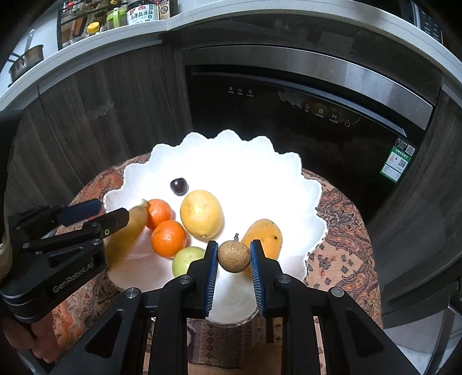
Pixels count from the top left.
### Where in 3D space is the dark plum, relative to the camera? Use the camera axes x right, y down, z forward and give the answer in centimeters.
(-8.6, -2.0, 27.2)

